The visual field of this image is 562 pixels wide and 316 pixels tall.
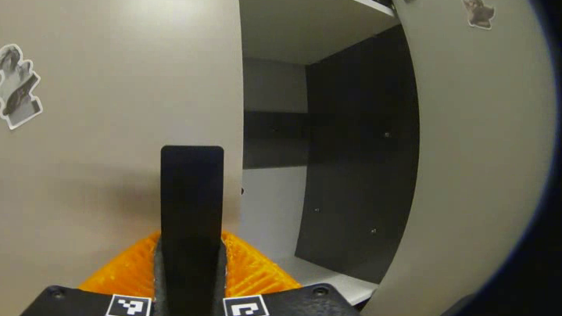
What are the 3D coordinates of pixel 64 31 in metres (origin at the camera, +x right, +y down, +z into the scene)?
(-0.121, -0.083, 0.086)

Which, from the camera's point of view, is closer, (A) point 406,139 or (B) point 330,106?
(A) point 406,139

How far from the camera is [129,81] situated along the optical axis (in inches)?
4.43

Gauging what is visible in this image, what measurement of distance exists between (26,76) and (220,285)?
0.16 metres

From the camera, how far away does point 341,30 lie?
0.959 ft

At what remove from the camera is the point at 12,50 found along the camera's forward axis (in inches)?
2.70

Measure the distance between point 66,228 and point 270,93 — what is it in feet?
1.34

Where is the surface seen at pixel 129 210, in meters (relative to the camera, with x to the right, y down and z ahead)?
(-0.083, 0.037, 0.121)

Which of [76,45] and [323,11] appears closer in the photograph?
[76,45]

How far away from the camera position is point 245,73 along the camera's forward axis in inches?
16.56

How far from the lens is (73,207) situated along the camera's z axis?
0.10 metres

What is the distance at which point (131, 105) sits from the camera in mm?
115

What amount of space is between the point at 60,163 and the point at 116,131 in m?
0.04

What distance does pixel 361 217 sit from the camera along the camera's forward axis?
1.236 ft

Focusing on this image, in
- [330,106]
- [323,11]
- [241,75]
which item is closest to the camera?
[241,75]

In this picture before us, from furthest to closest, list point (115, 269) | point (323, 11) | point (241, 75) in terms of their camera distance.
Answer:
1. point (323, 11)
2. point (241, 75)
3. point (115, 269)

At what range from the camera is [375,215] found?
350 mm

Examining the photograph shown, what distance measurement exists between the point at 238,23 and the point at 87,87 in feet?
0.35

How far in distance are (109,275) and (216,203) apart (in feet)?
0.20

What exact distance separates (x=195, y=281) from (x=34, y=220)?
10.5 centimetres

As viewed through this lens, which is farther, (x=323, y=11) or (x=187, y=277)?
(x=323, y=11)

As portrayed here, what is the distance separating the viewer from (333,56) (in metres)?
0.40

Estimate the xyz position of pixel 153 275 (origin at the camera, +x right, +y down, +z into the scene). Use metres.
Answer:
(-0.049, 0.061, 0.088)
